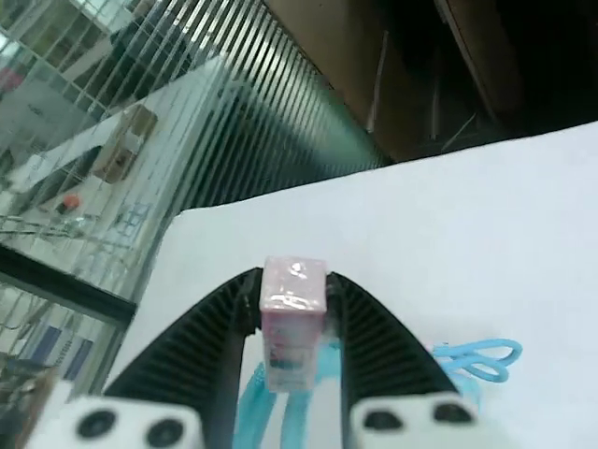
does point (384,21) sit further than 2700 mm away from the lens No.
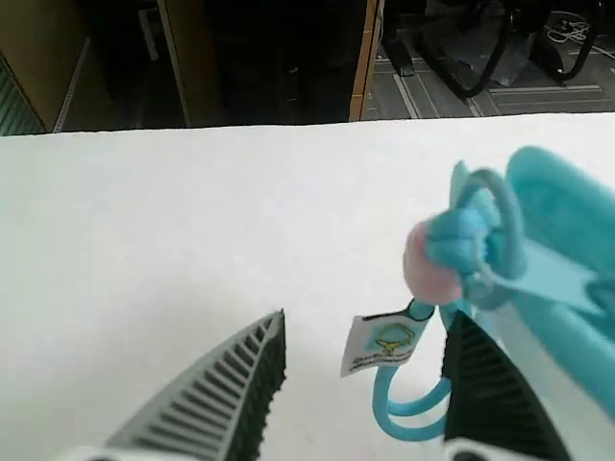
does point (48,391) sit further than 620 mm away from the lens No.
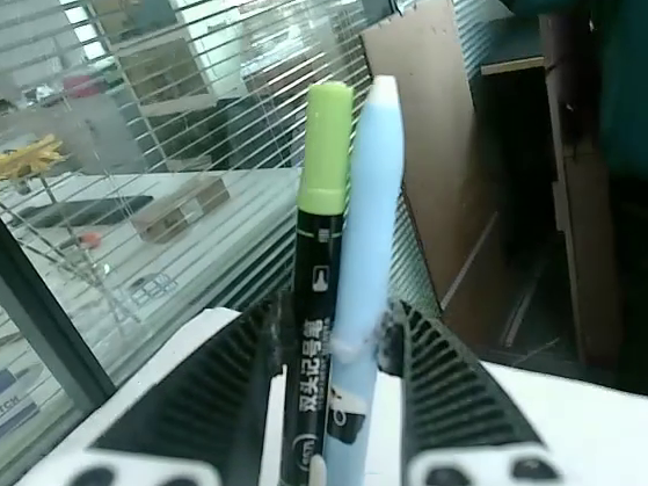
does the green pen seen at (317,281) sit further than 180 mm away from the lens No.
